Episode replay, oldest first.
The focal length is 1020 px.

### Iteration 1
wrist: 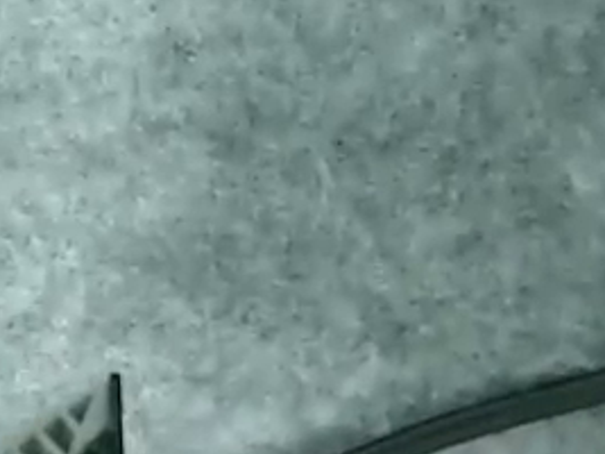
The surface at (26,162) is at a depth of 14.3 cm.

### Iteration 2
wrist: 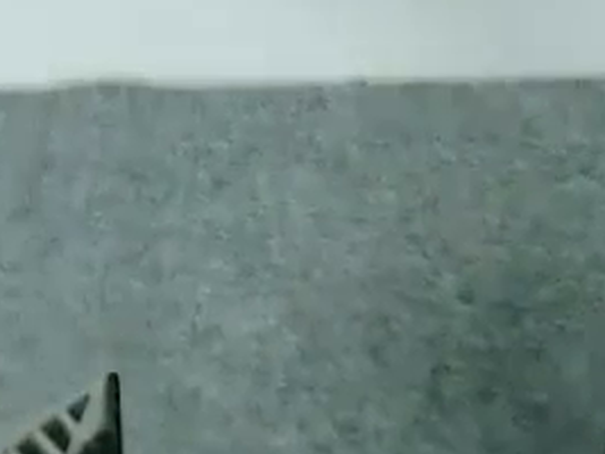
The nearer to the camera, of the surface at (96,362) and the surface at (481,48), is the surface at (96,362).

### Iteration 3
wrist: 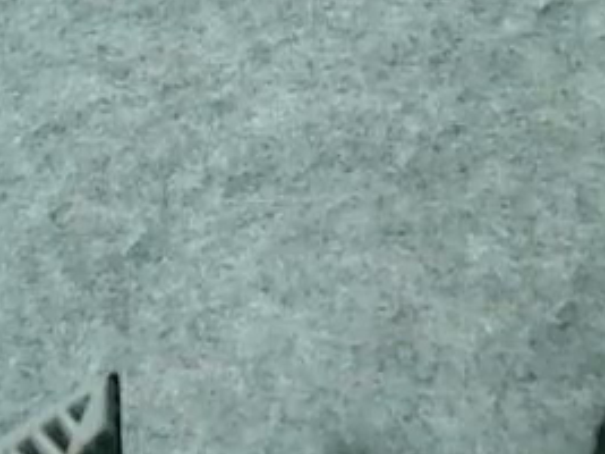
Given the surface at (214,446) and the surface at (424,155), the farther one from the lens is the surface at (424,155).
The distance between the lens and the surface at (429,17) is 25.4 cm.
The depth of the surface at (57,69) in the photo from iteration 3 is 25.8 cm.
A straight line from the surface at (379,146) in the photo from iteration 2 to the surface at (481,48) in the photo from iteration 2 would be 6.0 cm long.
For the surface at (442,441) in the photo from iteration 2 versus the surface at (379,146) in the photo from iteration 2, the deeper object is the surface at (379,146) in the photo from iteration 2.
